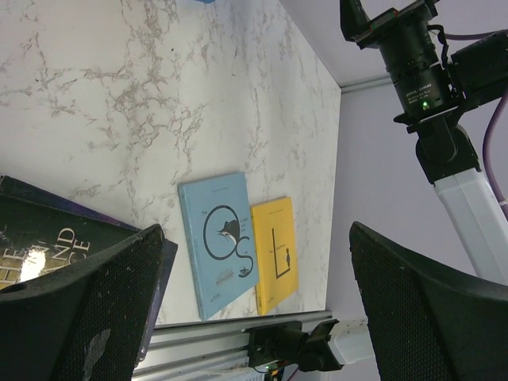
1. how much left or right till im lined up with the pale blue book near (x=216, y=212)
Close to 0.067 meters to the left.
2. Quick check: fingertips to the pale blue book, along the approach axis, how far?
I'd say 0.217 meters.
